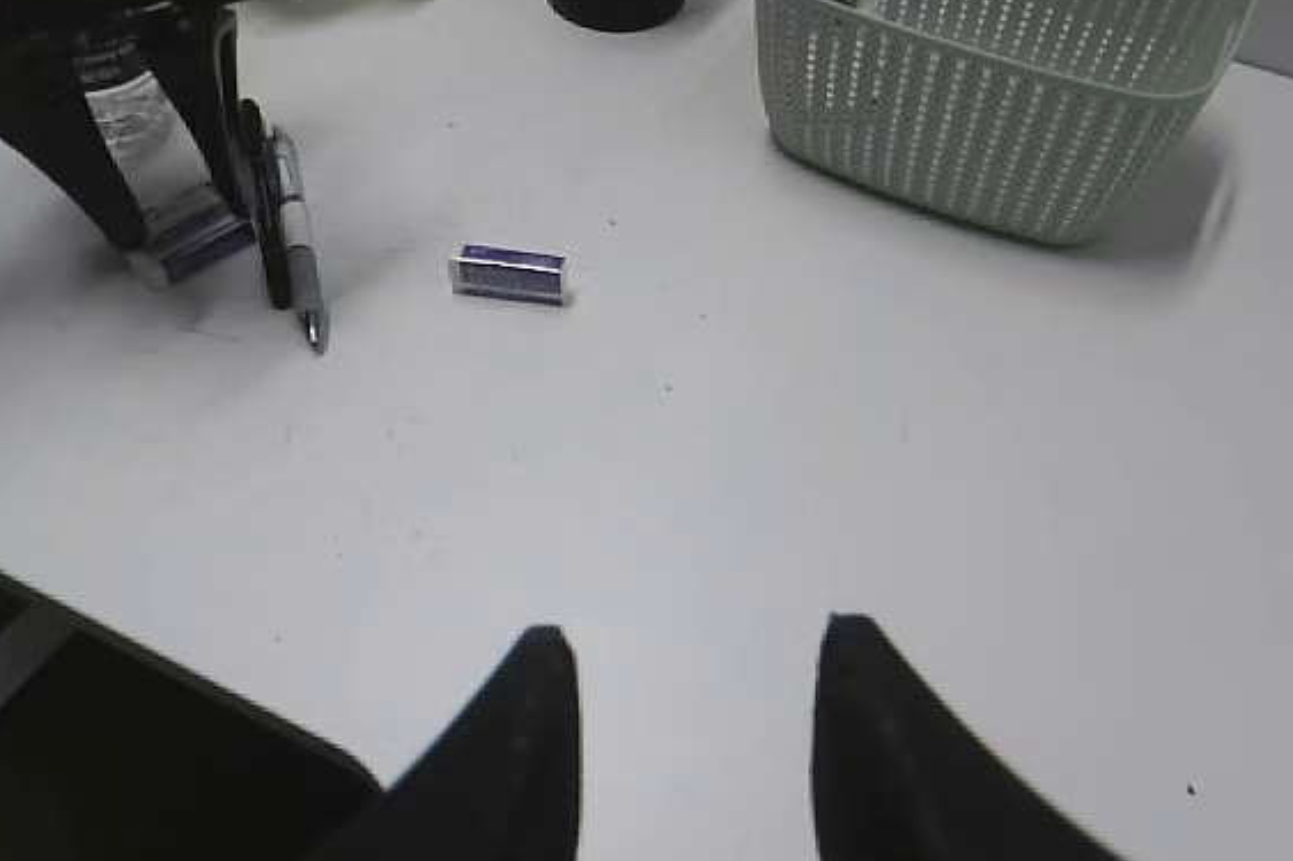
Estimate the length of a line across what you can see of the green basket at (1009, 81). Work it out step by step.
Actual size ≈ 18.5 cm
Edge pixels: (765, 106), (1204, 106)
Size in the image = 1204 - 765 = 439 px
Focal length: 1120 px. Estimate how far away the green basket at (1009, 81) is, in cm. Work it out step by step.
Distance from the camera = focal length × actual size / size in the image = 1120 × 18.5 / 439 = 47.2 cm
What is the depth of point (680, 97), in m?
0.566
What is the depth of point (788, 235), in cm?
50.5
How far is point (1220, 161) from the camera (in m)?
0.556
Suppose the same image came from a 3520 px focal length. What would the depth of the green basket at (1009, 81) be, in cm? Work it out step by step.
Distance from the camera = focal length × actual size / size in the image = 3520 × 18.5 / 439 = 148.3 cm
